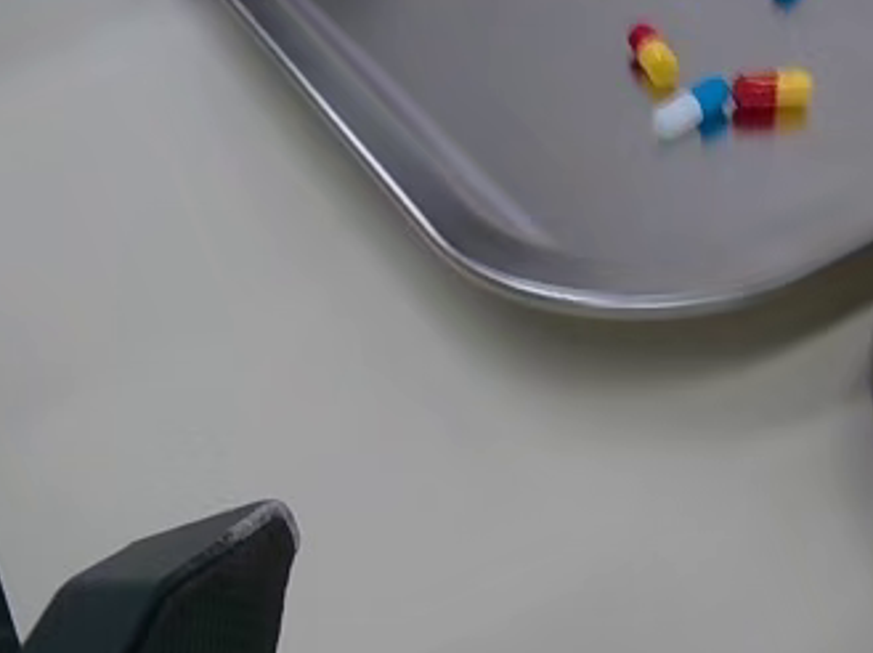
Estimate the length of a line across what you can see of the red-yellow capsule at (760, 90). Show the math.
True span ≈ 1.8 cm
Edge pixels: (733, 90), (810, 90)
Span in pixels = 810 − 733 = 77 px
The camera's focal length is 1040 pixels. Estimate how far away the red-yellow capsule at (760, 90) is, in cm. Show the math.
Depth = focal length × true span ÷ span in pixels = 1040 × 1.8 ÷ 77 = 24.3 cm
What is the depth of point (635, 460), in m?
0.178
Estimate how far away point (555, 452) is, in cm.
18.1
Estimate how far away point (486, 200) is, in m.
0.226
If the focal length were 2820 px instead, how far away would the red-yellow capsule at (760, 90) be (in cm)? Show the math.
Depth = focal length × true span ÷ span in pixels = 2820 × 1.8 ÷ 77 = 65.9 cm
